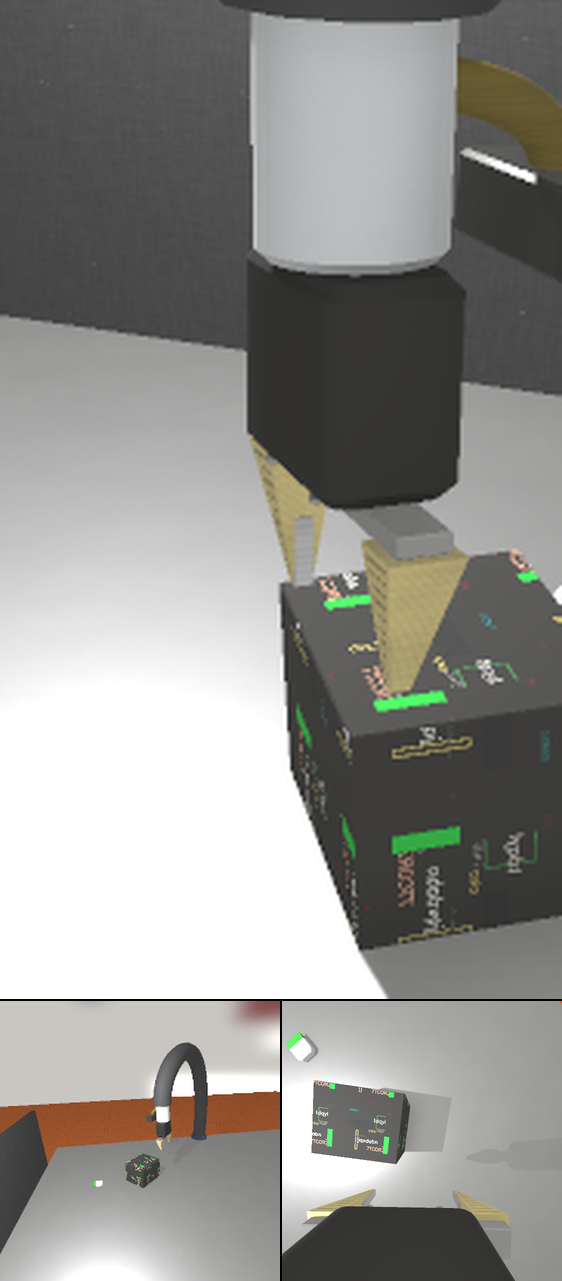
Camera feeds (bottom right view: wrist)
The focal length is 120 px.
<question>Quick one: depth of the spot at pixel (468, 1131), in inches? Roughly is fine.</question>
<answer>Close to 9 in.</answer>
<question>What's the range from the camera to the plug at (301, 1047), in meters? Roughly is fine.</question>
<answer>Approximately 0.20 m.</answer>
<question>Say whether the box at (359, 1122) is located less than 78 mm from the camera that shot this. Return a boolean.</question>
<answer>False</answer>
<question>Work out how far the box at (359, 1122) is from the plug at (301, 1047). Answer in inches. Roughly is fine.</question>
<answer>They're about 8 in apart.</answer>
